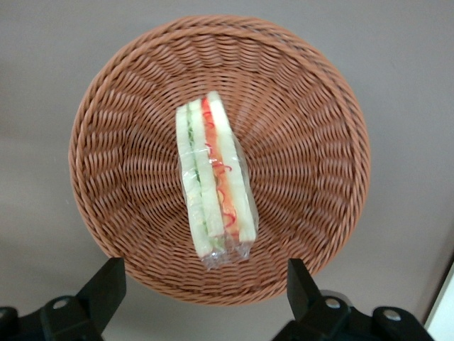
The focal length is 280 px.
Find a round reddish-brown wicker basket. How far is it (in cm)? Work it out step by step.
Pixel: (127, 100)
Edge pixels: (69, 160), (369, 160)
Size in the image = 369 - 69 = 300 px
True size: about 28.8 cm
Depth = focal length * true size / size in the image = 280 * 28.8 / 300 = 26.9 cm
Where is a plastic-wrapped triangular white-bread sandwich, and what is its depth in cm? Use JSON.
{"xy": [215, 181], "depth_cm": 22.2}
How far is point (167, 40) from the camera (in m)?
0.239
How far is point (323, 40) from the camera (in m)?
0.284
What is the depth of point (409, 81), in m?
0.294
